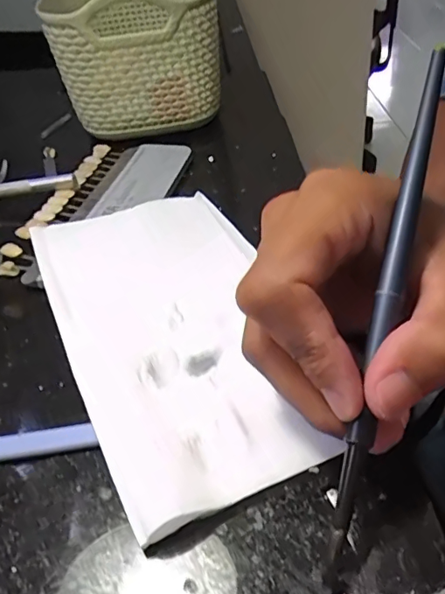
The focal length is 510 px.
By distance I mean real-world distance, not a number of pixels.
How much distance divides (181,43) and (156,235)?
127mm

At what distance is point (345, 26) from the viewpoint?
1.121 m

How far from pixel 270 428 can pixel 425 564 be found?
65 mm

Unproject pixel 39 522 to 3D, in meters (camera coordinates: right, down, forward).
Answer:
(-0.060, 0.074, 0.167)

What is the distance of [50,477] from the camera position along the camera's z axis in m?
0.180

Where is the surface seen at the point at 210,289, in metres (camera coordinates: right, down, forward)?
(-0.008, -0.005, 0.350)

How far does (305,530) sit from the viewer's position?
0.505 ft

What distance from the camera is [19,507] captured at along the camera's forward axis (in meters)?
0.172

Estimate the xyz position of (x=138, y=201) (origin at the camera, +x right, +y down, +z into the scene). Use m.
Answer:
(-0.049, -0.055, 0.306)

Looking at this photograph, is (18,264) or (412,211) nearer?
(412,211)

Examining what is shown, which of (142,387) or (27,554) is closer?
(27,554)

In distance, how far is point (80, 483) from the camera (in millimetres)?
176

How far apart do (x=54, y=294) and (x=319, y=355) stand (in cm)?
21.4

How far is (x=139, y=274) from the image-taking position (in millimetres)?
331

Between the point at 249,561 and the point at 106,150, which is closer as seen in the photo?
the point at 249,561

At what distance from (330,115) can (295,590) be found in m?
1.179

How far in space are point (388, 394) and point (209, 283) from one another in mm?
222

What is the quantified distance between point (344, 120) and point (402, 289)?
1167 mm

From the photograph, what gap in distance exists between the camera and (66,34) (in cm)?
33.4

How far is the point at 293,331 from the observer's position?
5.52 inches

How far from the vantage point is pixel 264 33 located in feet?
3.545

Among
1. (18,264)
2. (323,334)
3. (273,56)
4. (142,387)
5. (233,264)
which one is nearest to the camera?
(323,334)

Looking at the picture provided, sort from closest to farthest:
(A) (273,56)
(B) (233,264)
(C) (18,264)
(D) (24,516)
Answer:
1. (D) (24,516)
2. (C) (18,264)
3. (B) (233,264)
4. (A) (273,56)
